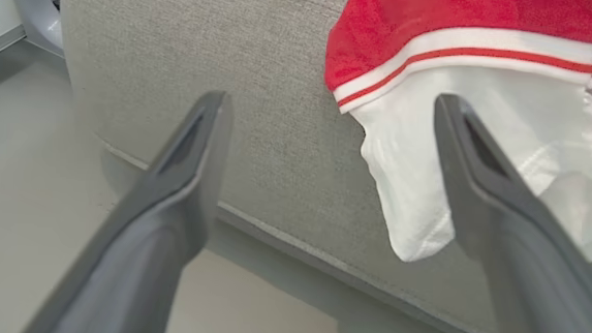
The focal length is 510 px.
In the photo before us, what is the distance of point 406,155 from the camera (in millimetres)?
252

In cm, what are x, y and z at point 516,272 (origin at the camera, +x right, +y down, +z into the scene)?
(3.2, 1.5, 7.4)

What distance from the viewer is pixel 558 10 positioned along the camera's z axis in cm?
18.6

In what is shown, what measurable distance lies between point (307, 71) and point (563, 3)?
16.5 centimetres

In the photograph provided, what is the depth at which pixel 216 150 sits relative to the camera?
95mm

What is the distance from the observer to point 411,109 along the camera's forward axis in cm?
24.2

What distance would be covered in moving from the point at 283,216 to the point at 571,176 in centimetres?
24.4

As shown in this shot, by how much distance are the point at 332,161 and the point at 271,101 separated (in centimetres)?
5.8

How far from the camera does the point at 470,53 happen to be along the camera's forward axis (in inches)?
8.15

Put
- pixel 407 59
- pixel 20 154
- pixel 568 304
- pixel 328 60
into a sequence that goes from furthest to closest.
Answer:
pixel 20 154
pixel 328 60
pixel 407 59
pixel 568 304

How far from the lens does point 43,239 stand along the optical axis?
0.548 meters

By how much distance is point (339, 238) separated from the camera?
403 mm

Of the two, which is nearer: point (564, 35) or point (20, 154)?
point (564, 35)

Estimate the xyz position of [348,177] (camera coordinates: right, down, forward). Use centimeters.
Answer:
(3.6, 0.7, 34.8)

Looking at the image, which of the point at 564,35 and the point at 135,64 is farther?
the point at 135,64

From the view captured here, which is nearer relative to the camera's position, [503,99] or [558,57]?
[558,57]

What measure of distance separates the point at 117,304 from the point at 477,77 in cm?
18.7

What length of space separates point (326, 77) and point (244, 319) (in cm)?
30.3

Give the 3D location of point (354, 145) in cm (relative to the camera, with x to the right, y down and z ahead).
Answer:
(3.9, -1.4, 32.7)

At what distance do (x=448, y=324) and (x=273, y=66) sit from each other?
0.262 m

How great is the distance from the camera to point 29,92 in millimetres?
676

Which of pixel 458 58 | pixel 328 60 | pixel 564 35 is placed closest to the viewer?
pixel 564 35

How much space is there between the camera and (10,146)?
2.027 feet
